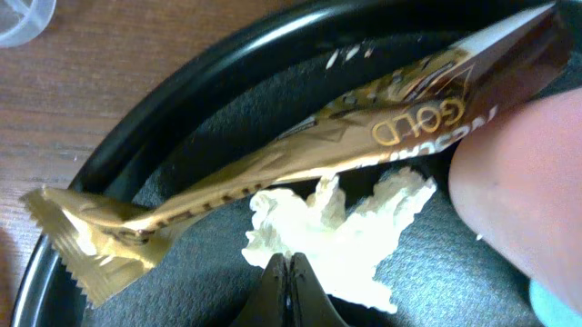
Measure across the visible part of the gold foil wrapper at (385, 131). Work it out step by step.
Actual size ≈ 17.2 cm
Endpoints: (58, 251), (563, 67)
Size in the image = √((563 - 58)² + (251 - 67)²) = 537 px
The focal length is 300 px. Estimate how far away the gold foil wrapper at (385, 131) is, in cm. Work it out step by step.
Depth = focal length × actual size / size in the image = 300 × 17.2 / 537 = 9.6 cm
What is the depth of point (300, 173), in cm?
8.3
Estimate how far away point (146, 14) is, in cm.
11.4
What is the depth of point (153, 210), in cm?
8.0
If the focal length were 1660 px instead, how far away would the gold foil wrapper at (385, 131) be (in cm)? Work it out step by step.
Depth = focal length × actual size / size in the image = 1660 × 17.2 / 537 = 53.2 cm
